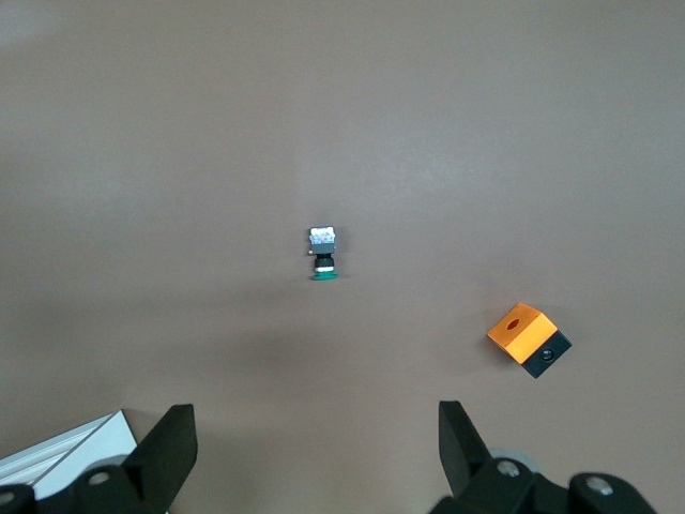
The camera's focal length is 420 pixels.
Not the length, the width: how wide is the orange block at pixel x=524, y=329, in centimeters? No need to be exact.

7 centimeters.

